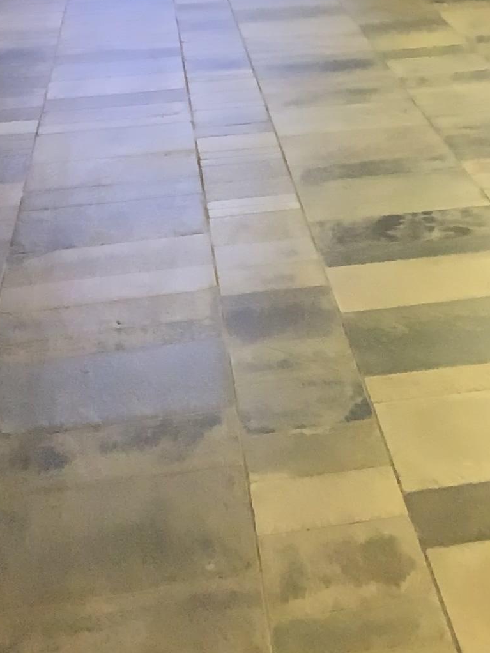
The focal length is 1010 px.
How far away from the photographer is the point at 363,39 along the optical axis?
4.71 metres

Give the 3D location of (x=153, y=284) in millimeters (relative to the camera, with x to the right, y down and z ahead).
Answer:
(-258, -121, 2873)

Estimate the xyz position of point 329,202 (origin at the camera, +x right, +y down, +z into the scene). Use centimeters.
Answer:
(27, -40, 325)

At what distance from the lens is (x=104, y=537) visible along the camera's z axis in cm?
203

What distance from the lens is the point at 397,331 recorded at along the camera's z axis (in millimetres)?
2564

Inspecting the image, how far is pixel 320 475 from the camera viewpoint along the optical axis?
2.13m

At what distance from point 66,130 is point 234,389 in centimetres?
192

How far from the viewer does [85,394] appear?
245cm

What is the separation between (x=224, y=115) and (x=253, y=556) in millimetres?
2395

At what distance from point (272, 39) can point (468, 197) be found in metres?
1.95

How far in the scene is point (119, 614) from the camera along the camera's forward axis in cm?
187

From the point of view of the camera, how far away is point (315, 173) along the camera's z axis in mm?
3456

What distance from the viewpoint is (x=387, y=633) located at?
5.81 ft

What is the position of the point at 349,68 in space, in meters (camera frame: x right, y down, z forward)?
(0.46, -1.14, 4.39)

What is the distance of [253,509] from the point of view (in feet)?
6.77
